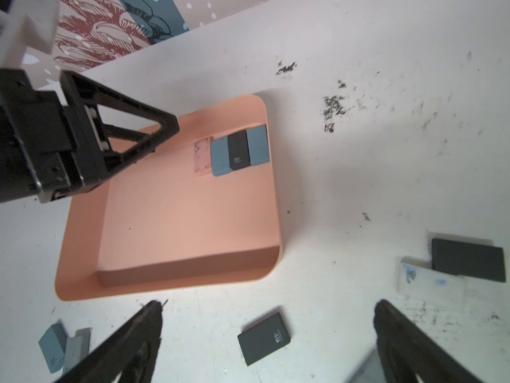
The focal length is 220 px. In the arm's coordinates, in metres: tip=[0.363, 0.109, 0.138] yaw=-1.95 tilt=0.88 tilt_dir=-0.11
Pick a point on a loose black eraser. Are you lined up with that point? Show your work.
Loose black eraser: pixel (263, 338)
Where the gripper would land if it went straight down: (309, 295)
Gap right in the picture ~ -0.043 m
Gap up in the picture ~ -0.034 m
Picture right, in the arm's axes = (cos(yaw), sin(yaw)) = (cos(-1.95), sin(-1.95)) = (-0.370, -0.929)
Picture up, in the arm's axes = (-sin(yaw), cos(yaw)) = (0.929, -0.370)
Move = gap right * picture right + gap up * picture up = -0.043 * (-0.370, -0.929) + (-0.034) * (0.929, -0.370) = (-0.016, 0.053) m
Goal = tip + move = (0.363, 0.109) + (-0.016, 0.053) = (0.347, 0.162) m
Distance to move = sqrt((-0.016)**2 + 0.053**2) = 0.055 m
Lined up (within 0.02 m)? 0.055 >= 0.02, so no
